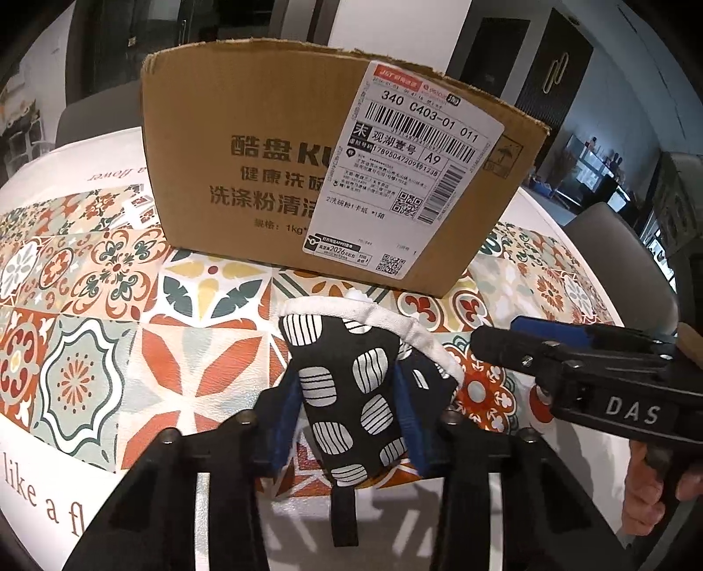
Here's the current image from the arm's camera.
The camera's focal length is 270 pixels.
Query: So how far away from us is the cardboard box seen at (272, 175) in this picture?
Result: That's 0.130m.
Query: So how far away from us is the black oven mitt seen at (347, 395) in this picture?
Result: Somewhere near 0.099m.
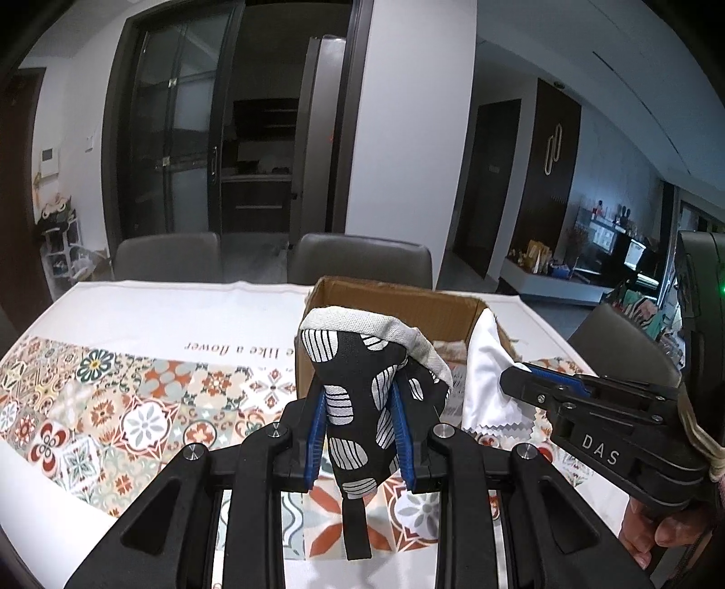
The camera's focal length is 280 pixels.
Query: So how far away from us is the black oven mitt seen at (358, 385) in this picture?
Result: That's 0.095m.
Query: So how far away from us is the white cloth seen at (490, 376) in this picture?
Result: Somewhere near 0.163m.
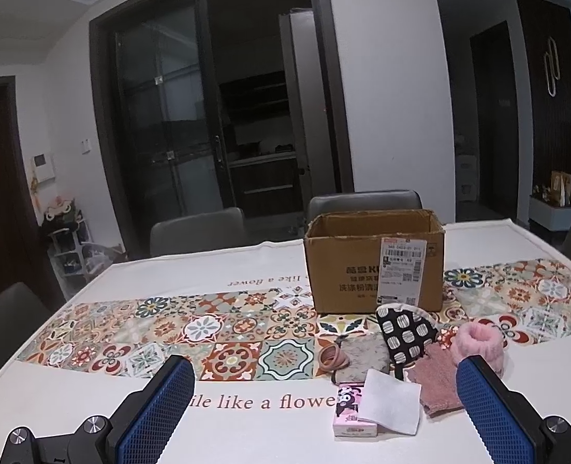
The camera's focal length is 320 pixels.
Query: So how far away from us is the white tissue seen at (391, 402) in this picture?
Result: That's 0.318m.
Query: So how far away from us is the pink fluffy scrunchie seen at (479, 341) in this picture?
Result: Somewhere near 0.330m.
